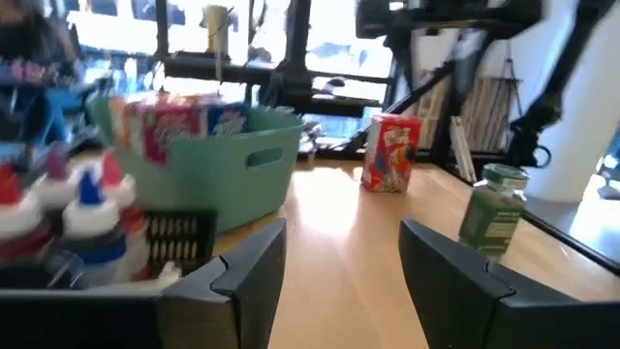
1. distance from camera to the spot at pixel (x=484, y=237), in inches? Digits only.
14.1
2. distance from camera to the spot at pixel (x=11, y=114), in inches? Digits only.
89.4
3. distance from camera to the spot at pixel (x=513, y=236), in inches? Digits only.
17.2
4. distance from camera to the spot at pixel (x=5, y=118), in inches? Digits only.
92.4
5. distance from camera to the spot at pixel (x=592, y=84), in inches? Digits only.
83.2
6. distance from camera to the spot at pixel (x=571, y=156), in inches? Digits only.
90.0
